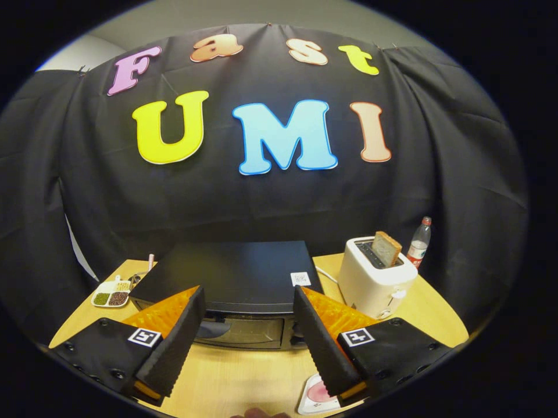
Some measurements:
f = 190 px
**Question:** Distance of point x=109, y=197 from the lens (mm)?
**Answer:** ~548 millimeters.

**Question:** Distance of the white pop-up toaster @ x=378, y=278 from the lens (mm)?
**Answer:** ~302 millimeters.

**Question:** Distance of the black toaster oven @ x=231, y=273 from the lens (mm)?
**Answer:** ~305 millimeters.

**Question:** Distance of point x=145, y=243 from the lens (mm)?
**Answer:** ~630 millimeters.

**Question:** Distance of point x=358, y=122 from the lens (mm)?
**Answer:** ~624 millimeters.

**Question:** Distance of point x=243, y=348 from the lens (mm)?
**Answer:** ~248 millimeters.

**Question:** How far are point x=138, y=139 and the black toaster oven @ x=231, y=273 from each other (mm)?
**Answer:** ~658 millimeters.

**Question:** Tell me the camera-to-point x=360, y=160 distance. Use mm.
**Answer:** ~667 millimeters.

